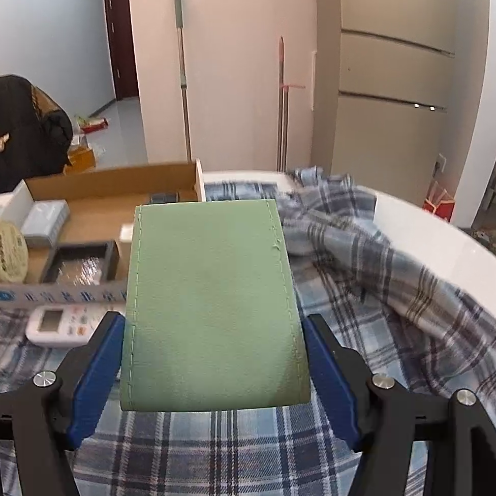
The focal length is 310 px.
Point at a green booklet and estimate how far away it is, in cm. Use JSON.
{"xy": [213, 333], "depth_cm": 11.4}
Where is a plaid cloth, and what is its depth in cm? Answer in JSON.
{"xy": [244, 483], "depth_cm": 14.0}
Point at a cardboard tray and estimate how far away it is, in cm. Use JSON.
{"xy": [103, 200], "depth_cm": 37.7}
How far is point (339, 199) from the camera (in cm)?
31.9
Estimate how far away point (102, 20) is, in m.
3.282
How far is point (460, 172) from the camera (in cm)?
117.7
